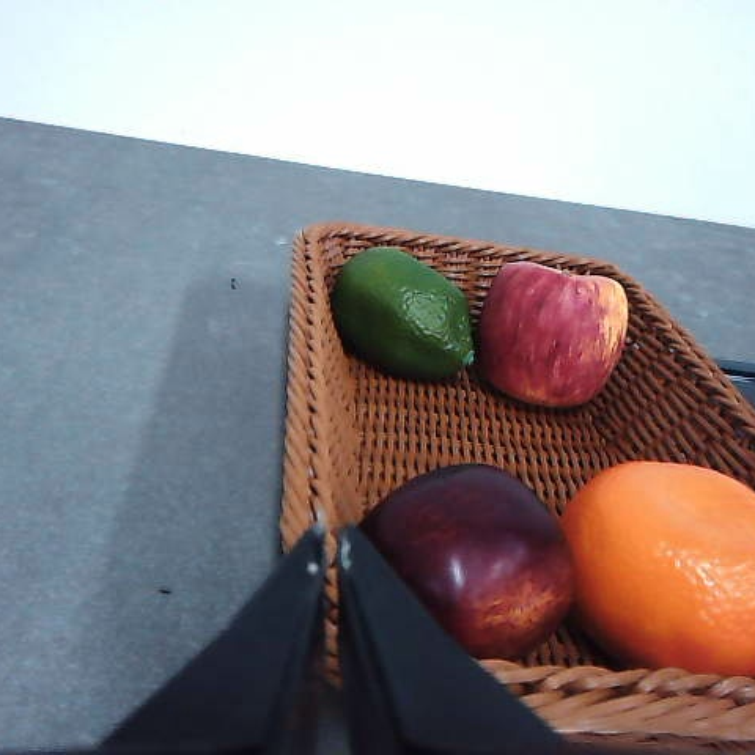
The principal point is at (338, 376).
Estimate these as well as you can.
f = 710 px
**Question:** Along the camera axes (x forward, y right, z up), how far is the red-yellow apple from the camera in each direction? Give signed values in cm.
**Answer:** 33.4, 10.1, 2.0

